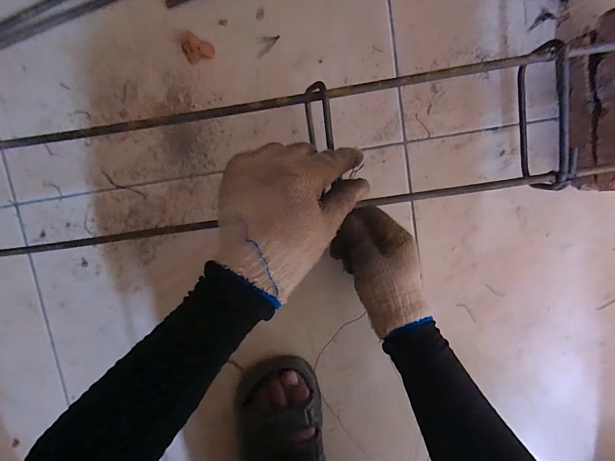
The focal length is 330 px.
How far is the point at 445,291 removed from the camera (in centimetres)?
43.6

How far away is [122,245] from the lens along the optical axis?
1.347ft

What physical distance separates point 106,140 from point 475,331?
538 mm

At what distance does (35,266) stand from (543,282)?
668 mm

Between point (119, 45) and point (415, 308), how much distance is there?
1.454 ft

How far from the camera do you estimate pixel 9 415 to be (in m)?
0.447

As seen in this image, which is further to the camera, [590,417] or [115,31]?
[590,417]

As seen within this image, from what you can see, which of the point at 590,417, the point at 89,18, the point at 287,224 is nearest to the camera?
the point at 287,224

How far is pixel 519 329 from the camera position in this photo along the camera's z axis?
452 mm

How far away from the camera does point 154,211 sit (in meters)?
0.411

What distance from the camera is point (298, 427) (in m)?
0.412

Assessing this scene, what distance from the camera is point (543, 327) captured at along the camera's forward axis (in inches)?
17.76

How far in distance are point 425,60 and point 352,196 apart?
0.230m

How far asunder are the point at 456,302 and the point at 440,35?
0.336 metres

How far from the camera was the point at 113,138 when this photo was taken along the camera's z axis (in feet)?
1.309

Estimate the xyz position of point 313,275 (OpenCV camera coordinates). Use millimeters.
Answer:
(8, 60, 437)

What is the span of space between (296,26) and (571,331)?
537mm

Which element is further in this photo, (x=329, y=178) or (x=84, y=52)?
(x=84, y=52)

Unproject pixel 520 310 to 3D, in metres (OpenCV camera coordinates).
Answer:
(0.286, 0.107, 0.447)

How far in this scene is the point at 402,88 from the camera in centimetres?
39.7

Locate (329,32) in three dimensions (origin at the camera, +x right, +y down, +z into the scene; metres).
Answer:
(0.027, -0.239, 0.387)

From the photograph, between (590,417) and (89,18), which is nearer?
(89,18)

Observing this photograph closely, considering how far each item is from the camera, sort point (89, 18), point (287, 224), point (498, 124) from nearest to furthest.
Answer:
point (287, 224), point (89, 18), point (498, 124)
